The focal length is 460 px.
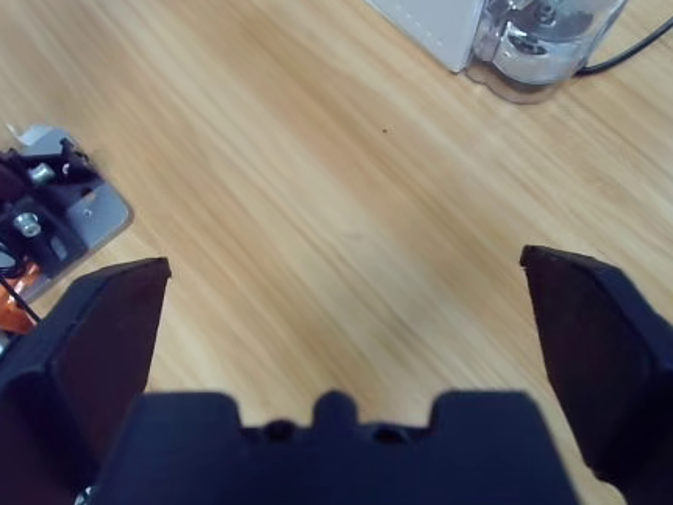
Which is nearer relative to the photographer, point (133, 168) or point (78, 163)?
point (78, 163)

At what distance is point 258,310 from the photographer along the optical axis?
0.338 metres

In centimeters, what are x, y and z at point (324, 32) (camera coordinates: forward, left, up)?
(41.2, 1.1, 18.9)

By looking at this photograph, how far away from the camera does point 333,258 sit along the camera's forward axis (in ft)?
1.139

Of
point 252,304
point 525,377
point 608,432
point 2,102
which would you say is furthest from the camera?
point 2,102

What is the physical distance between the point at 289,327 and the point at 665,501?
275 mm

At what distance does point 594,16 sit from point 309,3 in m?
0.232

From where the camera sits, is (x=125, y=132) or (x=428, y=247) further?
(x=125, y=132)

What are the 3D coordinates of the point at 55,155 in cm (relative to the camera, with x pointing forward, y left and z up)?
(35.5, 21.3, 7.3)

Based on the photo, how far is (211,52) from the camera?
1.354 ft

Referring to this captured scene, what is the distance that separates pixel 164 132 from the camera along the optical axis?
39.1 centimetres

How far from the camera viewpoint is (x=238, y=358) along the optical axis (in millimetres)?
328

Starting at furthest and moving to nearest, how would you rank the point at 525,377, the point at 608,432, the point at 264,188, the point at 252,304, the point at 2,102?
1. the point at 2,102
2. the point at 264,188
3. the point at 252,304
4. the point at 525,377
5. the point at 608,432

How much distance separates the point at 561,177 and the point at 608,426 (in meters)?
0.312

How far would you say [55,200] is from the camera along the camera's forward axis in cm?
35.2

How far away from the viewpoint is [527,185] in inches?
14.00

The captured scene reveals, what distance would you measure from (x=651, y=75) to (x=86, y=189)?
456mm

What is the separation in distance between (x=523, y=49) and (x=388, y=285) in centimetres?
18.7

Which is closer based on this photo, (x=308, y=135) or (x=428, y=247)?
(x=428, y=247)

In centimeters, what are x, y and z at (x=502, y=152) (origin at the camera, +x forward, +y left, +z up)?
(36.5, -12.8, 7.7)

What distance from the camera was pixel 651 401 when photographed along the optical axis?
0.073 metres

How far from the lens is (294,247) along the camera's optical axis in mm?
352

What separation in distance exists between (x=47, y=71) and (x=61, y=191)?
13.9 cm
